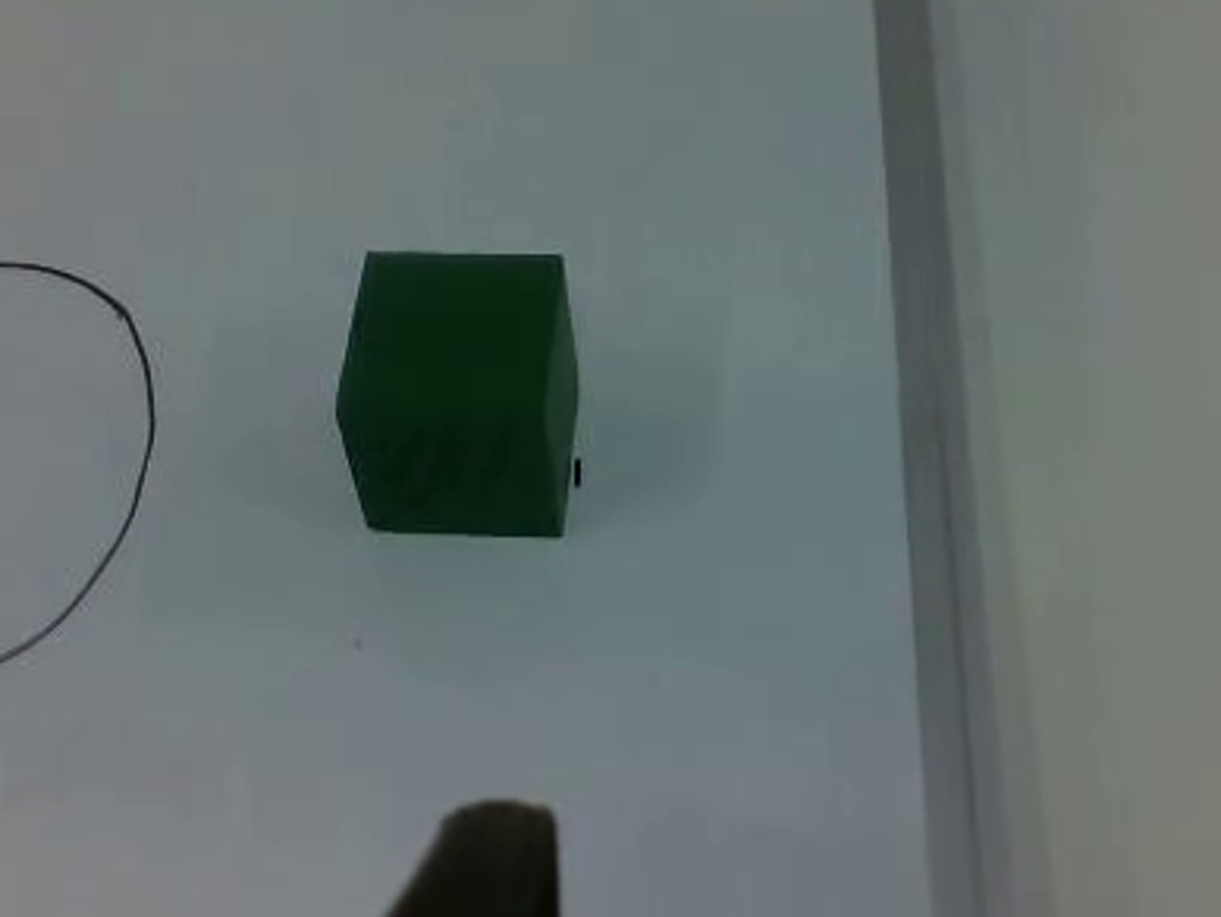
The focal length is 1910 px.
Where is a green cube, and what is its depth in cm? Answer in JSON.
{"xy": [459, 397], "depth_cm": 43.0}
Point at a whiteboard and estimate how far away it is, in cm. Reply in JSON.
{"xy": [123, 846], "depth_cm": 42.1}
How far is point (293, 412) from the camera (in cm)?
49.7
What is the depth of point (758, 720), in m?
0.430
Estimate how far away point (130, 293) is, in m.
0.530
